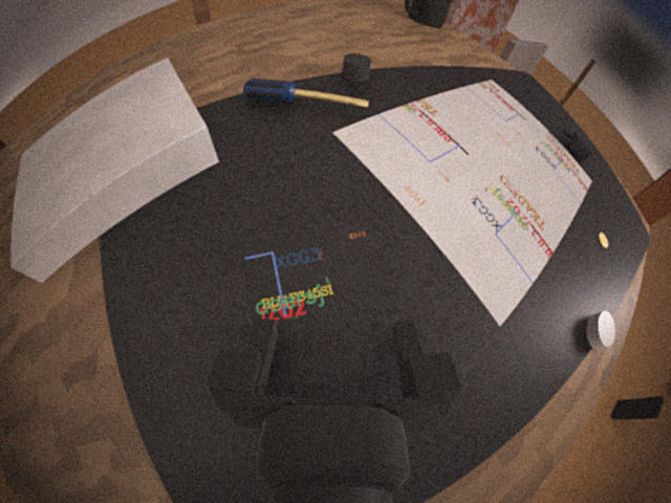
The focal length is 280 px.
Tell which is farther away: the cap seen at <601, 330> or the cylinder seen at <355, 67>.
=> the cylinder
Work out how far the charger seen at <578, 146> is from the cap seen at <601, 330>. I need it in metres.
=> 0.262m
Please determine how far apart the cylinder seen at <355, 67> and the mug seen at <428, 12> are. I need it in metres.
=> 0.300m
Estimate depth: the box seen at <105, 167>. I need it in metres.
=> 0.152m
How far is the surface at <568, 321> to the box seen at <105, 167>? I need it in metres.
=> 0.401m
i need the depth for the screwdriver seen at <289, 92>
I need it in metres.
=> 0.229m
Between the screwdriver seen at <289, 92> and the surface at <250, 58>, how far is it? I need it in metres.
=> 0.125m
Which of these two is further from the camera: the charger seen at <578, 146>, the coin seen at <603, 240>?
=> the charger
